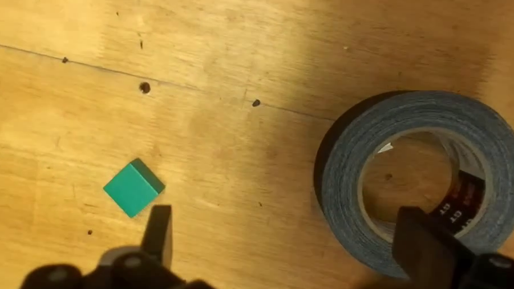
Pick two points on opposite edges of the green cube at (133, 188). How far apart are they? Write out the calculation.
Physical span ~ 3.8 cm
Endpoints: (117, 204), (152, 171)
Span in the image = sqrt((152 - 117)**2 + (204 - 171)**2) = 48 px
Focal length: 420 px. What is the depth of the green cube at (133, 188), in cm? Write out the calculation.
Distance = focal length * physical span / span in the image = 420 * 3.8 / 48 = 33.2 cm
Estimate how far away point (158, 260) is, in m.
0.123
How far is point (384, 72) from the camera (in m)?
0.307
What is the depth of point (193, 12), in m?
0.319
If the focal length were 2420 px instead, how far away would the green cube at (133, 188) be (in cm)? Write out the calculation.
Distance = focal length * physical span / span in the image = 2420 * 3.8 / 48 = 191.6 cm
